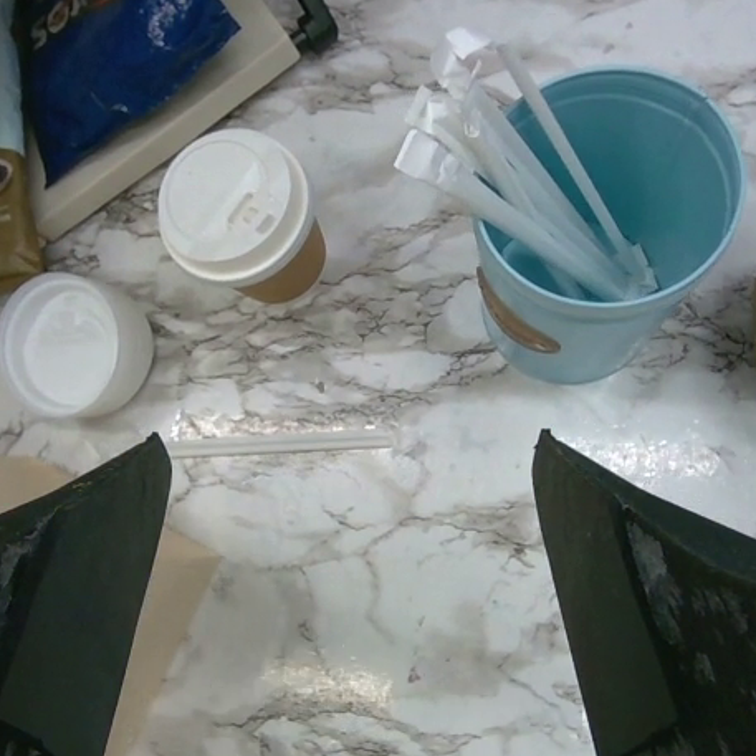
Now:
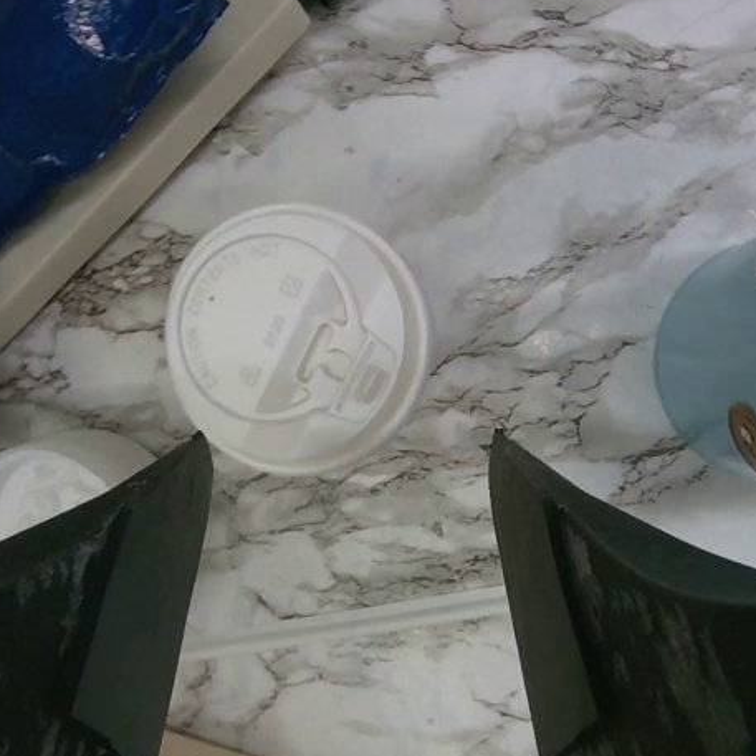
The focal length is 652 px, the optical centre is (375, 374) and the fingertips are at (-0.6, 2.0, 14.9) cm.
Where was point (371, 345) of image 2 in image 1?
[270, 203]
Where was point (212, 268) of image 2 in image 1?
[193, 156]
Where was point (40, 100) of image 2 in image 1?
[123, 68]
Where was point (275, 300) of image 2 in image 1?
[224, 177]
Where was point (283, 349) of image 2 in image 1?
[223, 204]
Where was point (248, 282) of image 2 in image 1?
[211, 165]
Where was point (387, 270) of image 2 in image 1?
[289, 168]
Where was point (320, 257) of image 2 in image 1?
[253, 156]
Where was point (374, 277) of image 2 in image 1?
[280, 169]
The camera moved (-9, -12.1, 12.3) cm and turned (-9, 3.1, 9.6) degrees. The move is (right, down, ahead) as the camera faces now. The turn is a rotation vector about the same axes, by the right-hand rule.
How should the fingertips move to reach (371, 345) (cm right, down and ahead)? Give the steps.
In image 1: (270, 203)
Lens distortion: small
With the camera's turn undone = (270, 203) rotated by (9, -3.1, -9.6) degrees = (189, 110)
Disparity in y = 110 - 345 = -235 px
Pixels from centre = 110 - 374 = -264 px
Depth = (focal length * move down - pixels from centre * move ahead) / disparity = (652 * (-12.1) - (-264) * 12.3) / (-235) = (-7889.2 - (-3247.2)) / (-235) = -4642 / (-235) = 19.8 cm
Right of the camera = (x - centre x) * depth / focal length = (371 - 375) * 19.8 / 652 = -0.1 cm
Down from the camera = (y - centre y) * depth / focal length = (345 - 374) * 19.8 / 652 = -0.9 cm
Offset = (right, down, depth) - fingertips = (-0.1, -0.9, 19.8) - (-0.6, 2.0, 14.9) = (0.5, -2.9, 4.9) cm
Between the fingers? no
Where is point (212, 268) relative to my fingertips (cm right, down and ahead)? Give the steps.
In image 1: (193, 156)
Lens distortion: small
With the camera's turn undone = (193, 156) rotated by (9, -3.1, -9.6) degrees = (95, 70)
Disparity in y = 70 - 268 = -198 px
Pixels from centre = 70 - 374 = -304 px
Depth = (focal length * move down - pixels from centre * move ahead) / disparity = (652 * (-12.1) - (-304) * 12.3) / (-198) = (-7889.2 - (-3739.2)) / (-198) = -4150 / (-198) = 21.0 cm
Right of the camera = (x - centre x) * depth / focal length = (212 - 375) * 21.0 / 652 = -5.2 cm
Down from the camera = (y - centre y) * depth / focal length = (268 - 374) * 21.0 / 652 = -3.4 cm
Offset = (right, down, depth) - fingertips = (-5.2, -3.4, 21.0) - (-0.6, 2.0, 14.9) = (-4.6, -5.4, 6.1) cm
Between the fingers? no
